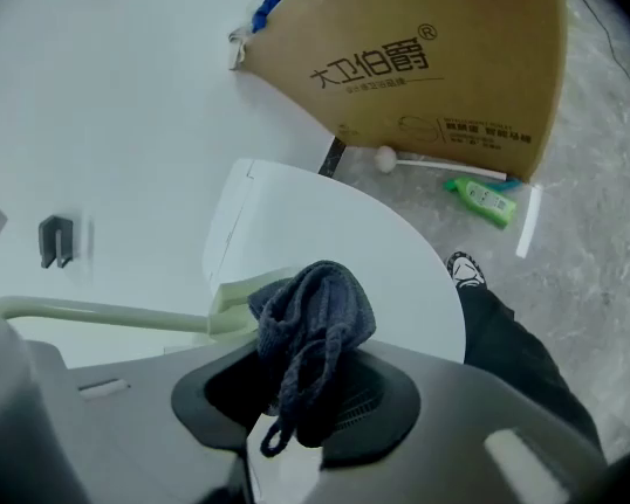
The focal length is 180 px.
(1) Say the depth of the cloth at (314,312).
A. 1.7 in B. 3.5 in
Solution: B
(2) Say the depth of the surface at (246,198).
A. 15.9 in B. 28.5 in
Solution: A
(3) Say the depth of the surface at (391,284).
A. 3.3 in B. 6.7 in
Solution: B
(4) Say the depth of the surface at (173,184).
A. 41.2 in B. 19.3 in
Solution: B
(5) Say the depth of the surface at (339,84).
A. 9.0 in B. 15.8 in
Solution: B
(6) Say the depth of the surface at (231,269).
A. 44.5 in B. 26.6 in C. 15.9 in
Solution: C
